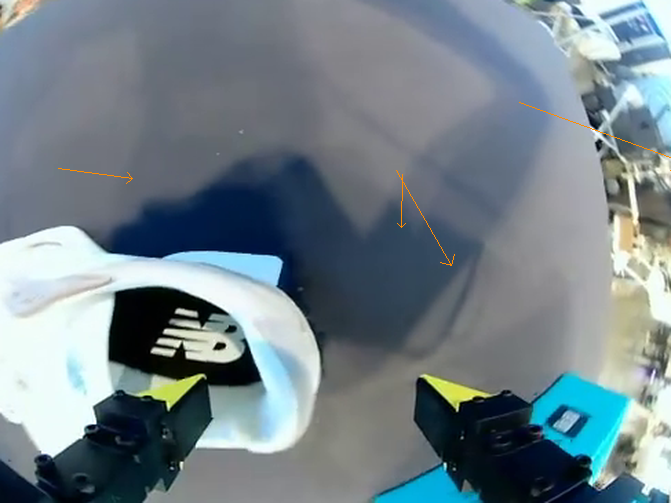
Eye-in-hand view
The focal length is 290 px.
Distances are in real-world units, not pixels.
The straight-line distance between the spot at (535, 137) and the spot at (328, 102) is 11.1 in.
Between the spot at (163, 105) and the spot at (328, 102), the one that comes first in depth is the spot at (163, 105).
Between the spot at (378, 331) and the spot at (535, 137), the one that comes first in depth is the spot at (378, 331).
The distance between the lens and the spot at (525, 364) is 11.4 in.
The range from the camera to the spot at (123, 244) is 6.3 in.
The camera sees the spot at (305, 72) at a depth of 7.8 in.
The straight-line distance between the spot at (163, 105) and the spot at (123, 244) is 4.1 in.
